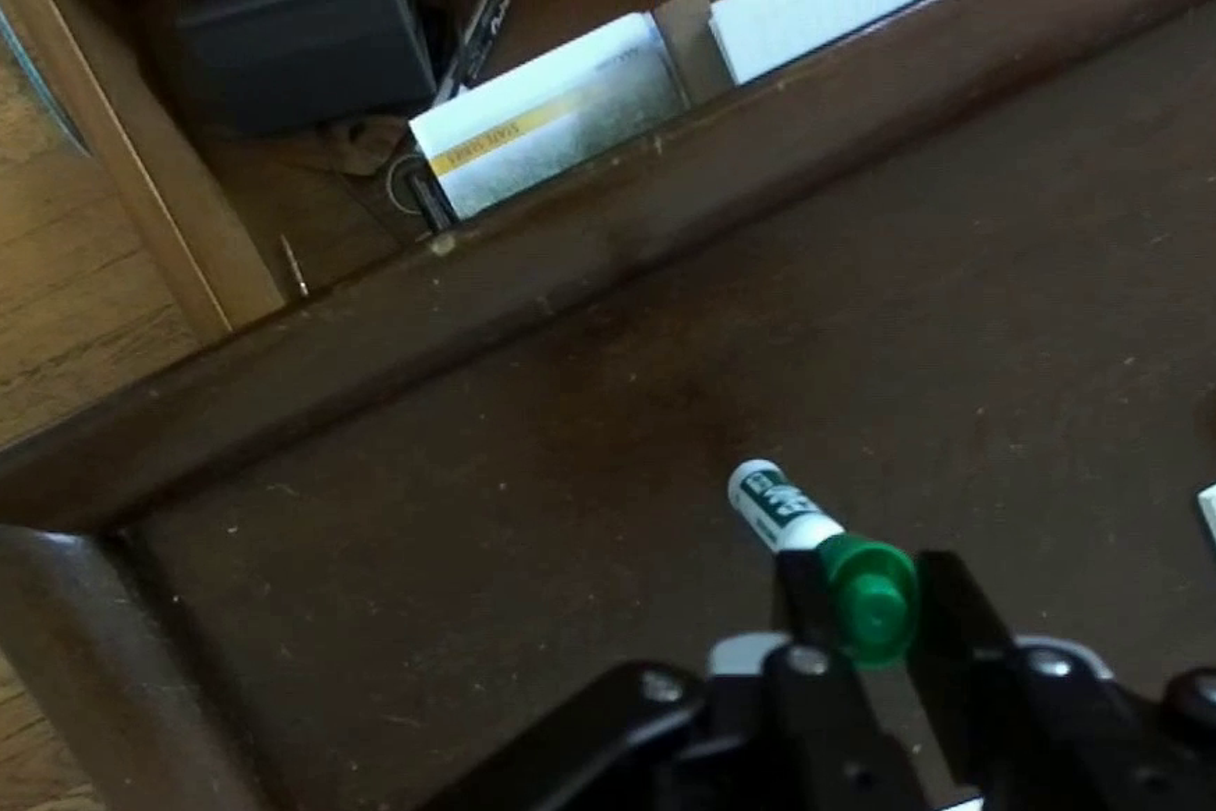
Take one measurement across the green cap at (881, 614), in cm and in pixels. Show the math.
Physical span: about 2.1 cm
Endpoints: (860, 537), (895, 663)
Span in pixels = sqrt((895 - 860)^2 + (663 - 537)^2) = 131 px
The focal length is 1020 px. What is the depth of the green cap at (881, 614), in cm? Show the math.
Distance from the camera = focal length * physical span / span in pixels = 1020 * 2.1 / 131 = 16.4 cm
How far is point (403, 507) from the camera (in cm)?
31.0
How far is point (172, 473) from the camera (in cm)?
29.3
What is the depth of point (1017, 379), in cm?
31.7
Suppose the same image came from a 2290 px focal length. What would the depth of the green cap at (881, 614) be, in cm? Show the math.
Distance from the camera = focal length * physical span / span in pixels = 2290 * 2.1 / 131 = 36.7 cm
